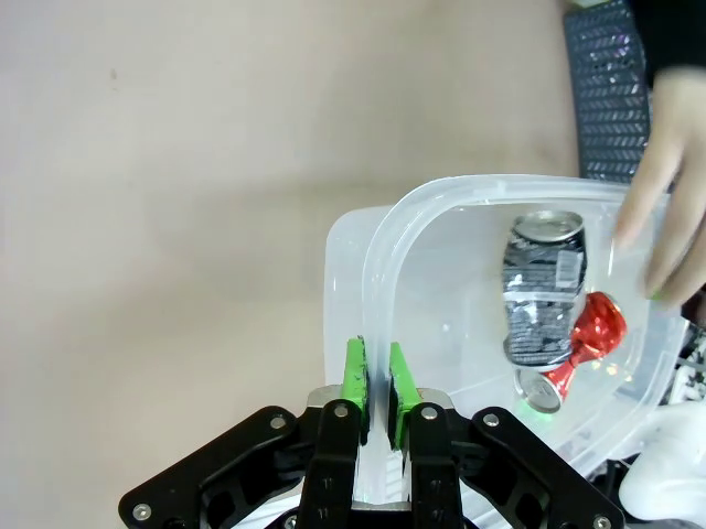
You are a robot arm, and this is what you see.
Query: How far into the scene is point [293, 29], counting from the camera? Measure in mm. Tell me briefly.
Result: The z-distance from the camera to point [293, 29] is 303 millimeters.
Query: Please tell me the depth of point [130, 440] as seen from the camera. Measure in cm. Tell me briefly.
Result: In camera coordinates, point [130, 440] has a depth of 30.2 centimeters.
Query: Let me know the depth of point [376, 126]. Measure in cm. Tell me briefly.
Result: The depth of point [376, 126] is 35.4 centimeters.
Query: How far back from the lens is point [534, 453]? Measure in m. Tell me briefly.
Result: Point [534, 453] lies at roughly 0.089 meters from the camera.
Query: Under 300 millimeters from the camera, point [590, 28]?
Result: No
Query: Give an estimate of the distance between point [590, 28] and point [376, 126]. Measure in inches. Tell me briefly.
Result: Point [376, 126] lies at a distance from point [590, 28] of about 14.2 inches.
